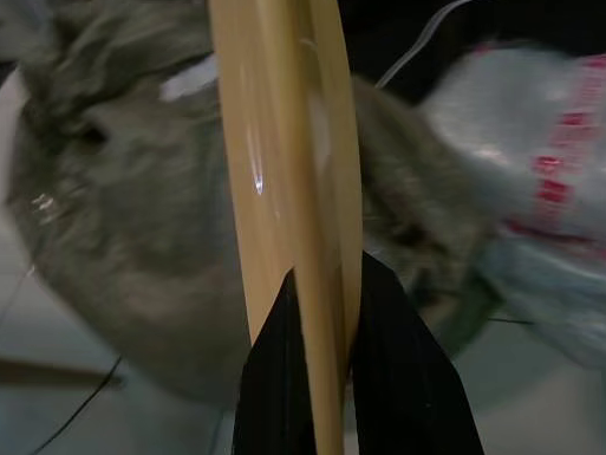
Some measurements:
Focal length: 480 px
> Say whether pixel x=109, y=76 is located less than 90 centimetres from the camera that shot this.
Yes
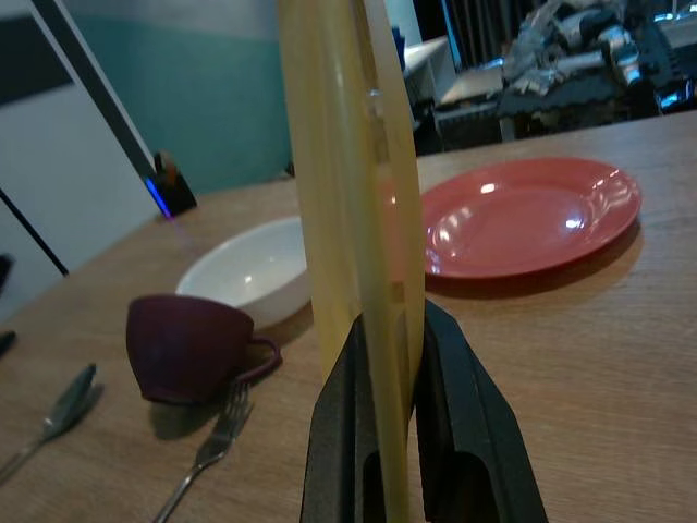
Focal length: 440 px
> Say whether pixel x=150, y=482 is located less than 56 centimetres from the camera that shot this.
Yes
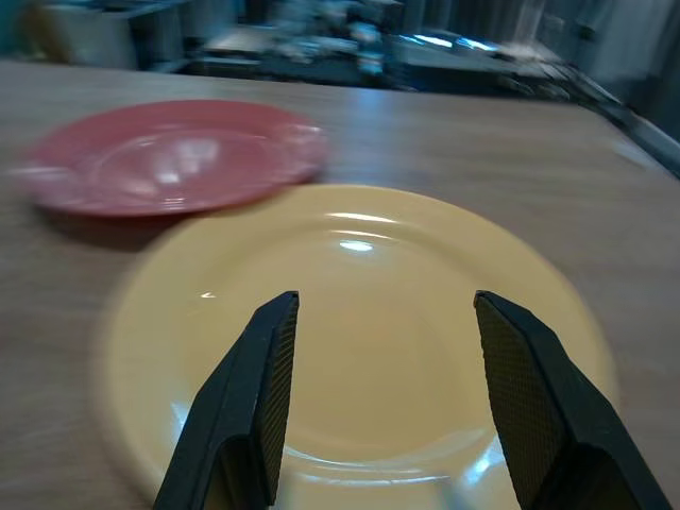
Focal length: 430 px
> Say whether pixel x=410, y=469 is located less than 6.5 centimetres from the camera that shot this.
No
